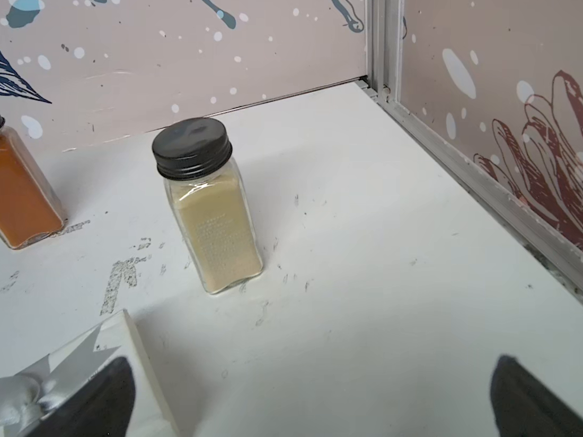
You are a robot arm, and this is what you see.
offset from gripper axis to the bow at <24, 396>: 13.4 centimeters to the left / 7.3 centimeters down
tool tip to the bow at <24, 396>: 15.8 centimeters
